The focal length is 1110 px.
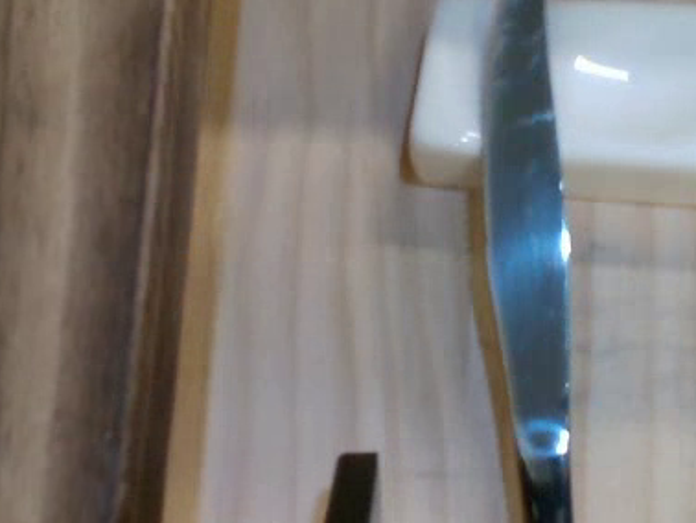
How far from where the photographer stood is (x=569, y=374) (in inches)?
9.68

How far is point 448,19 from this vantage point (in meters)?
0.252

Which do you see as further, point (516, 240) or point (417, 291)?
point (417, 291)

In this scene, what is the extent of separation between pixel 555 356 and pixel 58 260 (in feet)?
0.353

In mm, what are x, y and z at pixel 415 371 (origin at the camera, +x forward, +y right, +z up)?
(254, 15, -25)

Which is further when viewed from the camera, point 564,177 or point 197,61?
point 564,177

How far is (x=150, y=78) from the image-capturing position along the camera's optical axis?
0.158 metres

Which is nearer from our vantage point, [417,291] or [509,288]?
[509,288]

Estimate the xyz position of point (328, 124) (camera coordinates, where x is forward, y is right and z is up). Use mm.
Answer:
(273, -5, 34)

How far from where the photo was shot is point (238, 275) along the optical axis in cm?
26.7

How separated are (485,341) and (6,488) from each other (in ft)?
0.420

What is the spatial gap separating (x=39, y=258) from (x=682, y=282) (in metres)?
0.148

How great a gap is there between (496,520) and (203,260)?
92mm

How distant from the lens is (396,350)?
25.6 centimetres

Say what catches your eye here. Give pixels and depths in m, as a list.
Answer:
- knife (531, 308): 0.226 m

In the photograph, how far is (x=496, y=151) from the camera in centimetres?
23.6

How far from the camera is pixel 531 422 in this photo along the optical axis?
0.728 ft

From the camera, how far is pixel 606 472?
0.785 ft
